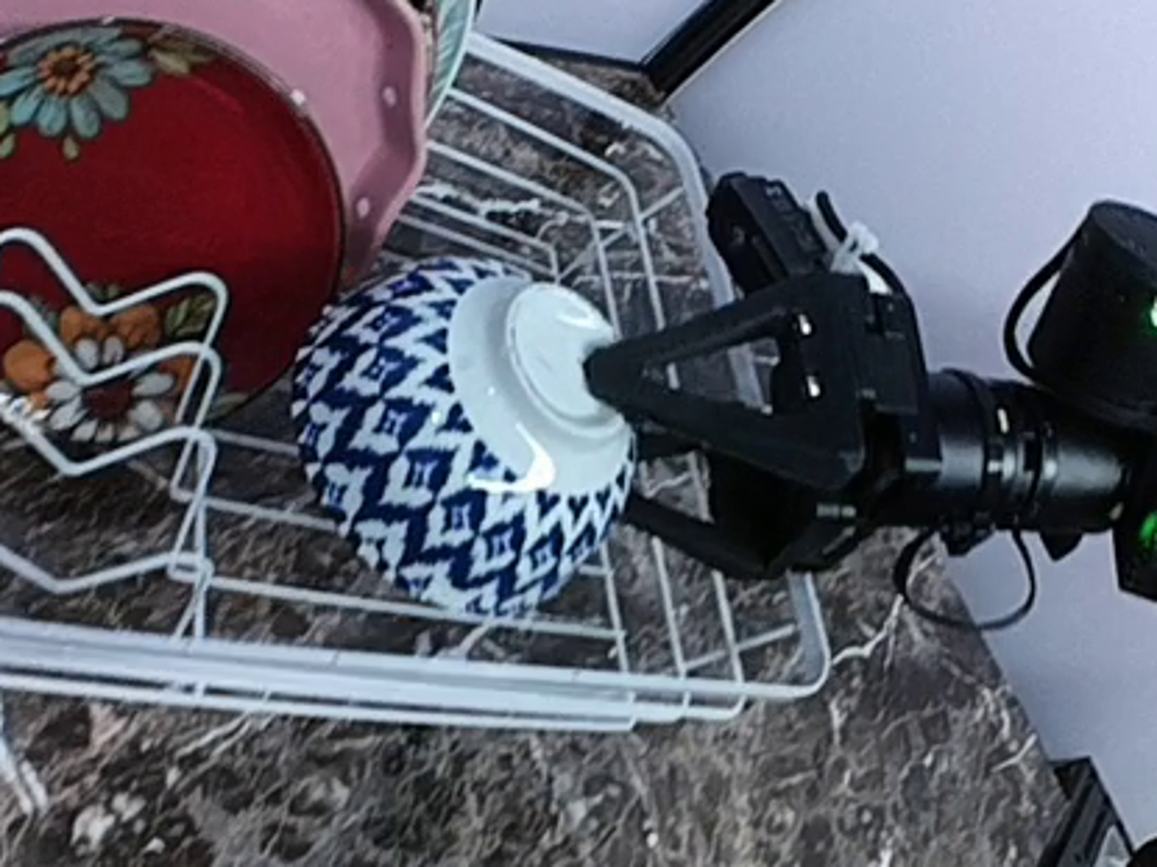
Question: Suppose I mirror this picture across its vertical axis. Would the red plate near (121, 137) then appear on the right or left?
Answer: right

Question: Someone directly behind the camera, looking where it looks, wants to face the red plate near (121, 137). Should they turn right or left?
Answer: left

